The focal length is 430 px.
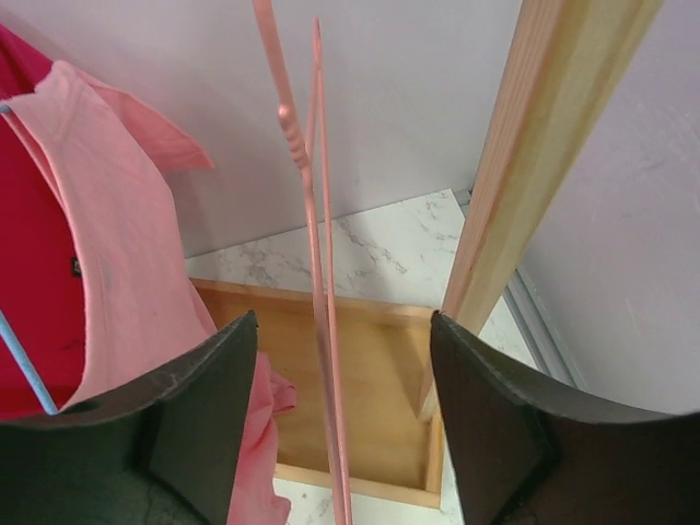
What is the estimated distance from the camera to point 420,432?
21.59 inches

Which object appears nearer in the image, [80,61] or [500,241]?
[500,241]

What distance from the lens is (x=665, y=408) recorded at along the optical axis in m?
0.45

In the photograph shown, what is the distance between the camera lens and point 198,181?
1.920ft

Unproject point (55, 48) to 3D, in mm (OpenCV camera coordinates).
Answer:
(-274, -201, 396)

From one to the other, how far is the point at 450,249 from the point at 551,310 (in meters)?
0.17

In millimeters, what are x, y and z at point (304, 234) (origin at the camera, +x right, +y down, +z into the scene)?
(-74, -49, 726)

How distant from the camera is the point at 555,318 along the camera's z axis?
631 millimetres

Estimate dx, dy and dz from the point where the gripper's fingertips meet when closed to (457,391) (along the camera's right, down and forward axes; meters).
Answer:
(0.031, 0.013, -0.035)

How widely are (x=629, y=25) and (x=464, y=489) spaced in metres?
0.11

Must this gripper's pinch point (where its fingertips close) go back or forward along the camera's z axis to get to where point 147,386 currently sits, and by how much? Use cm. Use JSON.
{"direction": "back", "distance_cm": 6.4}

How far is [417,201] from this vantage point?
740mm

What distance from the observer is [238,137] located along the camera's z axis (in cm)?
54.0

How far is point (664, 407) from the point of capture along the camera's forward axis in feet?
1.47

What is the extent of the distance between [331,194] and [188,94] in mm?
269

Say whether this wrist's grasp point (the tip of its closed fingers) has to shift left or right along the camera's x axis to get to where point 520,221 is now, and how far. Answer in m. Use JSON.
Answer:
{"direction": "right", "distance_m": 0.058}

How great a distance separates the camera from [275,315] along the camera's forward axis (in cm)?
64.6

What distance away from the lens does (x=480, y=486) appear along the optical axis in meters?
0.10

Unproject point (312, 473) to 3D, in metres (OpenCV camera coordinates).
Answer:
(-0.044, 0.256, 0.519)

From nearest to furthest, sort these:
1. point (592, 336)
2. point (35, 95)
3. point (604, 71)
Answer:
point (604, 71), point (35, 95), point (592, 336)

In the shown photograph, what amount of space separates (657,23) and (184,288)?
45.1cm

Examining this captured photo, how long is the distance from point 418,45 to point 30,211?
0.43 meters

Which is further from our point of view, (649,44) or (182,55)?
(182,55)

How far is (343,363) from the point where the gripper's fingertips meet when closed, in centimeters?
47.0

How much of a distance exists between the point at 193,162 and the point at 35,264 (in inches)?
8.11

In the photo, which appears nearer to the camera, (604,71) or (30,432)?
(30,432)

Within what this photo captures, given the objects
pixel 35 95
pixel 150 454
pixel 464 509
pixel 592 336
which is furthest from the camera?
pixel 592 336
